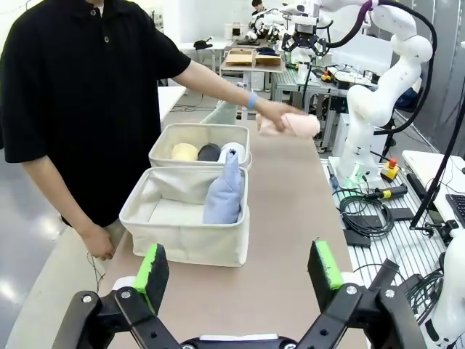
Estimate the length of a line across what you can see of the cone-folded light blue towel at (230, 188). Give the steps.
Real size ≈ 7.7 cm
Opposite edges: (211, 186), (242, 190)
Size in the image = √((242 - 211)² + (190 - 186)²) = 31 px
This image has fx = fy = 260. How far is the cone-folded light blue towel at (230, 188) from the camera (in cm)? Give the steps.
Depth = focal length · real size / size in the image = 260 · 7.7 / 31 = 64.6 cm
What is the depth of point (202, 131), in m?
0.885
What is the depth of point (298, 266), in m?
0.590
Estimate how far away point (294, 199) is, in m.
0.785
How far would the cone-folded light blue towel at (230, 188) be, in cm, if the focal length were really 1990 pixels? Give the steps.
Depth = focal length · real size / size in the image = 1990 · 7.7 / 31 = 494.3 cm
